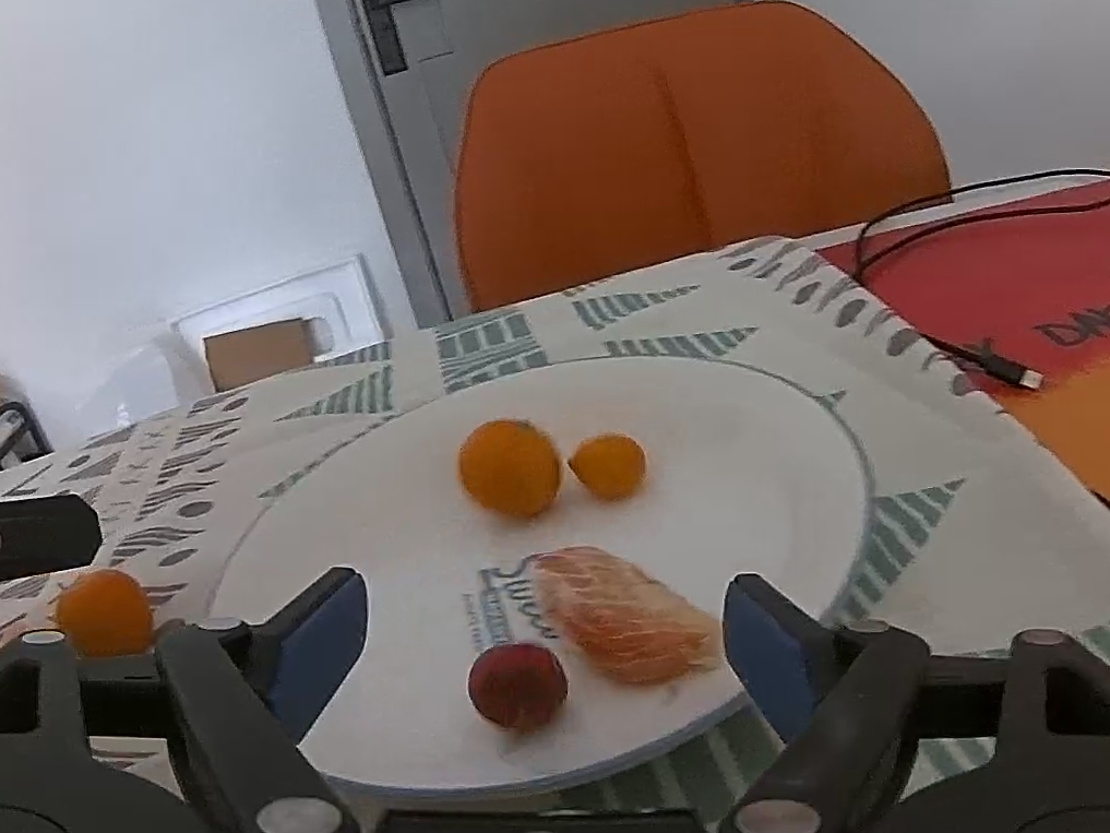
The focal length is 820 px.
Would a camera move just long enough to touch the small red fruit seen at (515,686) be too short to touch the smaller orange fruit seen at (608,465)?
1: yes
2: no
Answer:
1
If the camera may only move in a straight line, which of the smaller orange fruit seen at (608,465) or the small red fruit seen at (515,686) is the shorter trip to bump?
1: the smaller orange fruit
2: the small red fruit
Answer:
2
